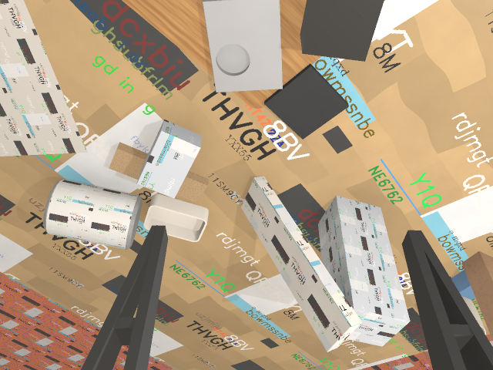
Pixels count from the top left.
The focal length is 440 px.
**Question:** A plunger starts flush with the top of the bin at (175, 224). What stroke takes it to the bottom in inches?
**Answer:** 0.8 inches

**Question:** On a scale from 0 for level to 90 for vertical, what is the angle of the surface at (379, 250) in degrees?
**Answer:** 90 deg

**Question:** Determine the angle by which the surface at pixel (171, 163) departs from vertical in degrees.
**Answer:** 78 deg

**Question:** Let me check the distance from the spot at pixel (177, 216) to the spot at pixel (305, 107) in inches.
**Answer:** 9.9 inches

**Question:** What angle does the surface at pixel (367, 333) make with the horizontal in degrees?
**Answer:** 0 deg

